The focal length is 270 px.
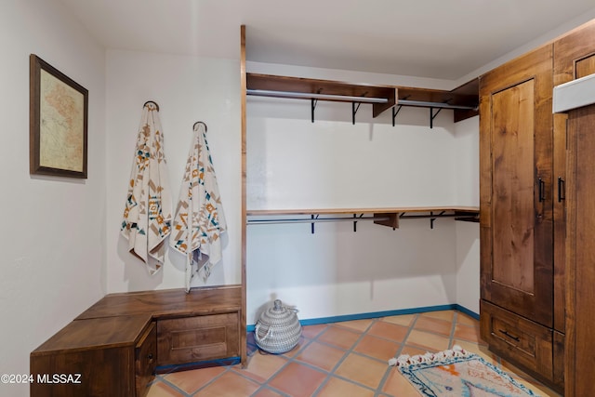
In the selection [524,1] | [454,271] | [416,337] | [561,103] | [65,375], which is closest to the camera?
[561,103]

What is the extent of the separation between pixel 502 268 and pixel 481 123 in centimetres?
107

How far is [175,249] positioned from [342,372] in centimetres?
153

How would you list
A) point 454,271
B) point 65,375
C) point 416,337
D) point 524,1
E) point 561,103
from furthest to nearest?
1. point 454,271
2. point 416,337
3. point 524,1
4. point 65,375
5. point 561,103

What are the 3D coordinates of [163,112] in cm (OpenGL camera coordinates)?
(-110, 71, -222)

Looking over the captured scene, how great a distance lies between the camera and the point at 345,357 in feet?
6.59

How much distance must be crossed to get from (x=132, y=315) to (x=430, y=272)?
267 centimetres

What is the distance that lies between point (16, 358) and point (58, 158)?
3.33 feet

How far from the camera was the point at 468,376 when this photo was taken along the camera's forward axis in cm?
178

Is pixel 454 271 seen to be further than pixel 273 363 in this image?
Yes

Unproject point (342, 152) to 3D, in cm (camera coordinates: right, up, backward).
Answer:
(43, 43, -255)

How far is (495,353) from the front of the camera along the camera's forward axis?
200 centimetres

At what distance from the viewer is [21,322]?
50.6 inches

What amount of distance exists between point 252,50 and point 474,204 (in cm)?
245

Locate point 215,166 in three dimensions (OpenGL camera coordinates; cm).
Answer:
(-70, 27, -230)

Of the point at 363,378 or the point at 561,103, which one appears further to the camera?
the point at 363,378

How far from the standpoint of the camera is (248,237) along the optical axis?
2.37m

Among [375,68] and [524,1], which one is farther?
[375,68]

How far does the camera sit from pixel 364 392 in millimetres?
1651

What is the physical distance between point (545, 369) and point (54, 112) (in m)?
3.26

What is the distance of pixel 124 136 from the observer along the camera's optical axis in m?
2.17

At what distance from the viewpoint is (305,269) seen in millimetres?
2502

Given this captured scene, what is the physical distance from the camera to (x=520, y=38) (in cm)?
208
